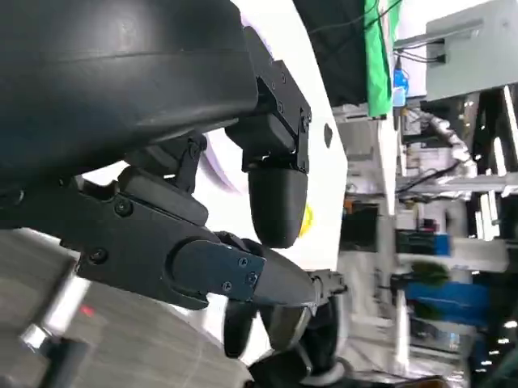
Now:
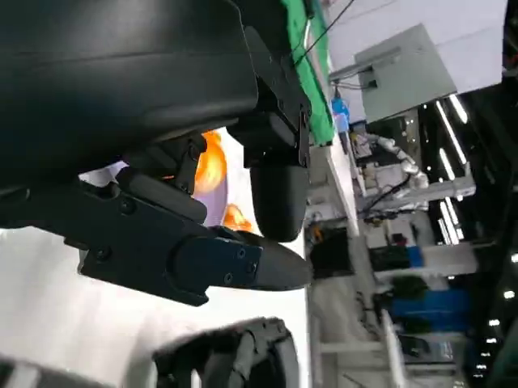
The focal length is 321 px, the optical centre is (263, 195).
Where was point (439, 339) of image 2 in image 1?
[449, 328]
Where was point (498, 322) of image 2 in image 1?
[515, 325]
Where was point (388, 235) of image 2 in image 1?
[418, 219]
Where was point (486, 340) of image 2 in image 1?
[498, 340]
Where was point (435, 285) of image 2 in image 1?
[456, 277]
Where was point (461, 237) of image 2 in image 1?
[497, 234]
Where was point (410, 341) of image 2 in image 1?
[420, 325]
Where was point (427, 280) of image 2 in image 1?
[450, 271]
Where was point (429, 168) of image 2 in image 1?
[478, 157]
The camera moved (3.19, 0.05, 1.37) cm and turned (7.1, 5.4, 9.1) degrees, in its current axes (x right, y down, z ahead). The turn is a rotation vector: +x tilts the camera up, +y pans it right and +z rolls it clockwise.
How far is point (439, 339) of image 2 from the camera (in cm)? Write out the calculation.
In image 1: (449, 328)
Lens distortion: small
Without the rotation = (449, 328) rotated by (-7.1, -5.4, -9.1) degrees = (441, 339)
Shift in x = 441 - 439 = 2 px, too small to triangulate
Depth by eye ≈ 407.5 cm
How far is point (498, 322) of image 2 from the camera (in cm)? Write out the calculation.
In image 1: (515, 325)
Lens distortion: small
Without the rotation = (515, 325) rotated by (-7.1, -5.4, -9.1) degrees = (500, 323)
Shift in x = 500 - 498 = 2 px, too small to triangulate
Depth by eye ≈ 376.1 cm
